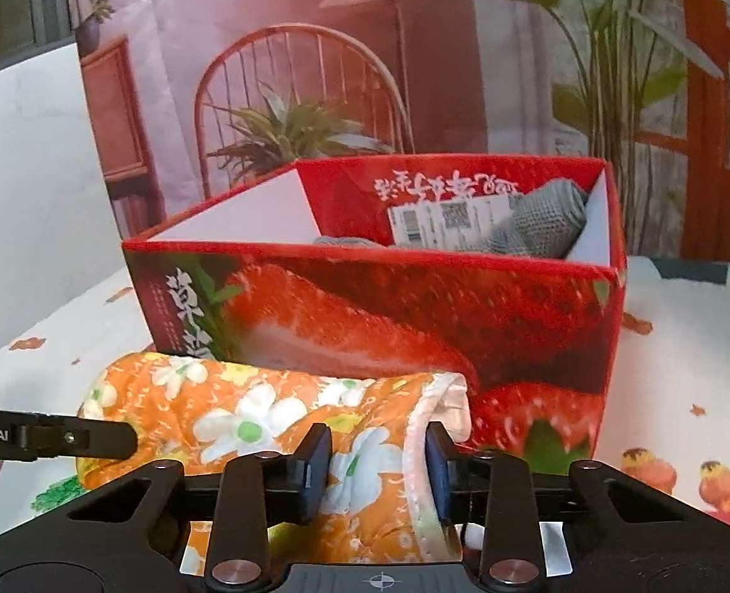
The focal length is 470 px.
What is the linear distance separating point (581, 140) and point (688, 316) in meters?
0.31

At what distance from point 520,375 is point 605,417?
11.1 centimetres

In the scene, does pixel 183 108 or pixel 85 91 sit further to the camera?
pixel 85 91

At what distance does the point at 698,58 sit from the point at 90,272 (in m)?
1.42

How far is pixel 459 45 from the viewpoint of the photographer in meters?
0.57

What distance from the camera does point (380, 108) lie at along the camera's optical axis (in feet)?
2.17

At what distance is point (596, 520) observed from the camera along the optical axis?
0.211 feet

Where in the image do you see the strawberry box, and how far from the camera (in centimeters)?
[386,323], 22.1 centimeters

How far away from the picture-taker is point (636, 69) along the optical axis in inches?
18.89

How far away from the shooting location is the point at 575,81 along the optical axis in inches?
20.82

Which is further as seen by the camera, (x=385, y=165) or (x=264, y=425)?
(x=385, y=165)

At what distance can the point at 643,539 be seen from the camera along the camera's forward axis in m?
0.06

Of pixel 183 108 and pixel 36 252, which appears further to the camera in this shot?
pixel 36 252

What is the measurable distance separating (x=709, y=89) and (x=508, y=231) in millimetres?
402

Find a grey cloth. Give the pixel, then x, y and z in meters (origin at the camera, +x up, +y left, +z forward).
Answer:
[544,223], at (0.053, -0.127, 0.316)

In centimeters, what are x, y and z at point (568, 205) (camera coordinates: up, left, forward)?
(6.4, -14.1, 30.3)

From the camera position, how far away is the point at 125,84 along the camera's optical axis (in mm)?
819

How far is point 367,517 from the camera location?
0.380 feet

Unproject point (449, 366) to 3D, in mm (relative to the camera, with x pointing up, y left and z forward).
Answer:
(-32, -39, 215)
